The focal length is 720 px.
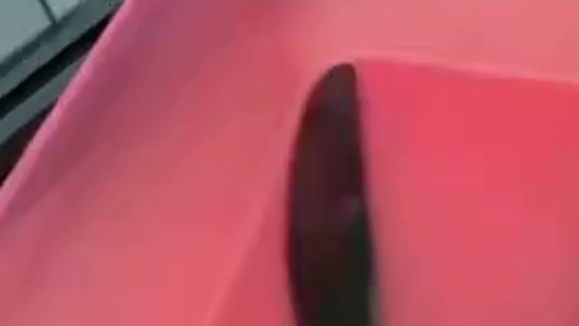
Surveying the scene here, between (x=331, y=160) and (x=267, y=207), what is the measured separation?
0.020m

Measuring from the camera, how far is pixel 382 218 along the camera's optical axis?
0.168m

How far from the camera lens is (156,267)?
15.6 centimetres

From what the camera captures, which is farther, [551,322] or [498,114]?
[498,114]

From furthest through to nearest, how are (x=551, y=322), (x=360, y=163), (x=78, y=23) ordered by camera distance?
(x=78, y=23) > (x=360, y=163) > (x=551, y=322)

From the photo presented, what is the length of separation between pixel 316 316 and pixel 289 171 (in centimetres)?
4.1

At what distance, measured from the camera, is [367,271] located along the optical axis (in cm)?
15.8

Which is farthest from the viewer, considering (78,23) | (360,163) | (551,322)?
(78,23)

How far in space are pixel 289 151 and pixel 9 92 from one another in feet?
0.249

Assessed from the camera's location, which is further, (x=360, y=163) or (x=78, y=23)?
(x=78, y=23)

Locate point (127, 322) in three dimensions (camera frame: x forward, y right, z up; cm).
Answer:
(14.7, -3.2, -3.2)

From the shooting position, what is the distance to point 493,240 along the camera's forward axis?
0.159 metres

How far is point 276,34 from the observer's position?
0.636 ft

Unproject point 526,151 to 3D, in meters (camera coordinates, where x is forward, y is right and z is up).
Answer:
(0.174, 0.059, 0.003)

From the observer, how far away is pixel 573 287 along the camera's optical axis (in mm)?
149

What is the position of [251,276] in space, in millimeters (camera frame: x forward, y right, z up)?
(164, -8, -26)

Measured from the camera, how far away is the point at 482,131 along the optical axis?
180 millimetres

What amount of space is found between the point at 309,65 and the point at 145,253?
7.5 centimetres

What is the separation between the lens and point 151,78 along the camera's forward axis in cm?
15.1

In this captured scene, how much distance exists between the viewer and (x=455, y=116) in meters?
0.185

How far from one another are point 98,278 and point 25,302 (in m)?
0.019

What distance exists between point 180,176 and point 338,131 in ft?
0.141
